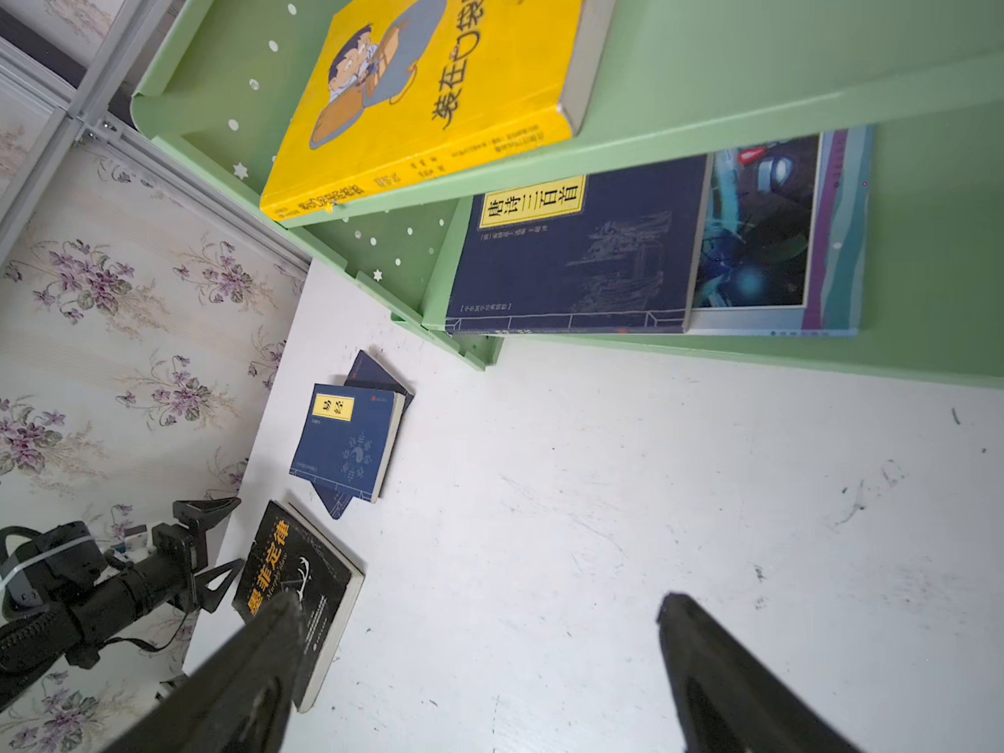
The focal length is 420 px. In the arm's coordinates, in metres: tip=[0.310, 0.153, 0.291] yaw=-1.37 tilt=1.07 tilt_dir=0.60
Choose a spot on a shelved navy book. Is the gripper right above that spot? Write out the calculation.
Shelved navy book: at (578, 257)
Where the gripper would land: (702, 603)
Error right in the picture: about -0.008 m
Error up in the picture: about 0.201 m
Picture right, in the arm's axes = (cos(yaw), sin(yaw)) = (cos(-1.37), sin(-1.37)) = (0.199, -0.980)
Picture up, in the arm's axes = (-sin(yaw), cos(yaw)) = (0.980, 0.199)
Move = error right * picture right + error up * picture up = -0.008 * (0.199, -0.980) + 0.201 * (0.980, 0.199) = (0.195, 0.048) m
Target = tip + move = (0.310, 0.153) + (0.195, 0.048) = (0.505, 0.201) m
Distance to move = sqrt(0.195^2 + 0.048^2) = 0.201 m
Lined up (within 0.02 m)? 0.201 >= 0.02, so no
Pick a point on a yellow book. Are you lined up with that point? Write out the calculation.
Yellow book: at (445, 85)
Where the gripper would land: (702, 603)
Error right in the picture: about -0.008 m
Error up in the picture: about 0.181 m
Picture right, in the arm's axes = (cos(yaw), sin(yaw)) = (cos(-1.37), sin(-1.37)) = (0.199, -0.980)
Picture up, in the arm's axes = (-sin(yaw), cos(yaw)) = (0.980, 0.199)
Move = error right * picture right + error up * picture up = -0.008 * (0.199, -0.980) + 0.181 * (0.980, 0.199) = (0.176, 0.044) m
Target = tip + move = (0.310, 0.153) + (0.176, 0.044) = (0.486, 0.197) m
Distance to move = sqrt(0.176^2 + 0.044^2) = 0.181 m
Lined up (within 0.02 m)? 0.181 >= 0.02, so no
